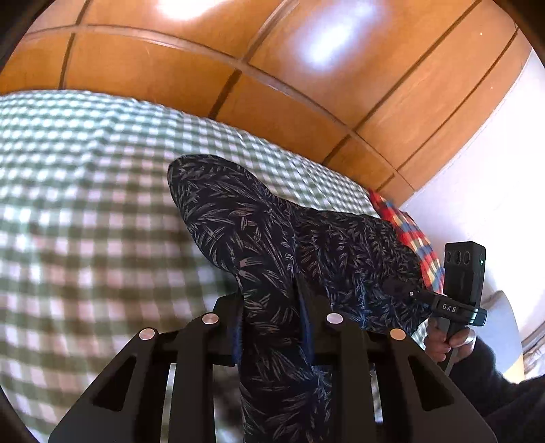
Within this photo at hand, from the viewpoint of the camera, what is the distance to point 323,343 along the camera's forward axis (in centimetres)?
6.8

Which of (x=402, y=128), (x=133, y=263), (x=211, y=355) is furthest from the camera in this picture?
(x=402, y=128)

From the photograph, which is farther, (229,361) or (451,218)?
(451,218)

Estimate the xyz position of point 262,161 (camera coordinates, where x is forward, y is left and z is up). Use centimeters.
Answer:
(39.6, 2.0, 13.0)

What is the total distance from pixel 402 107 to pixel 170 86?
0.677m

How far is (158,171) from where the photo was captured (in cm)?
23.0

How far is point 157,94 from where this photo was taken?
1.072 ft

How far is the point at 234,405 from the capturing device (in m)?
0.124

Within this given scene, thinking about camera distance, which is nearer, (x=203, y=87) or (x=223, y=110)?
(x=203, y=87)

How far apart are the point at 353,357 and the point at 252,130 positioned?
521 millimetres

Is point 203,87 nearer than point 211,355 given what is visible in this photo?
No

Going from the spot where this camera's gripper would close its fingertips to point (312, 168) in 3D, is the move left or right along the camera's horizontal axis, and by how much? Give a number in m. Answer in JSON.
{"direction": "right", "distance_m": 0.103}

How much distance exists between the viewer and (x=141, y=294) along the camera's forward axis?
5.74 inches

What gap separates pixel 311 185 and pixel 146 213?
0.347 metres

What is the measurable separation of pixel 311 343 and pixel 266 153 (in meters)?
0.408

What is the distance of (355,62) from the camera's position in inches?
14.65

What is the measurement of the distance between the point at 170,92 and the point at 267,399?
1.625 ft

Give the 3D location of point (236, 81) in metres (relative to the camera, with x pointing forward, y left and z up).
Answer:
(0.368, 0.078, 0.314)

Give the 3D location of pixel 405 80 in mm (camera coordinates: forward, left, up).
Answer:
(426, -404, 449)

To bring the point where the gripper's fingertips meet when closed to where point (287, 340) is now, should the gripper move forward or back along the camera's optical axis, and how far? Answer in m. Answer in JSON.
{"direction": "back", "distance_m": 0.046}

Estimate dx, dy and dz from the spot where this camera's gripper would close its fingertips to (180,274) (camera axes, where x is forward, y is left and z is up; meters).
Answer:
(0.049, 0.086, -0.008)

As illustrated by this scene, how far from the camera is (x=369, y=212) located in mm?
597

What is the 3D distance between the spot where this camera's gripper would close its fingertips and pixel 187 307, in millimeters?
88

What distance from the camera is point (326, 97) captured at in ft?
1.490

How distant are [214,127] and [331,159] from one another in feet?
1.371

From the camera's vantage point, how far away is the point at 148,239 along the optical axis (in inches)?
7.00

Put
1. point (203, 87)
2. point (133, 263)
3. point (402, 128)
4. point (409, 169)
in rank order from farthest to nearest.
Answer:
point (409, 169)
point (402, 128)
point (203, 87)
point (133, 263)
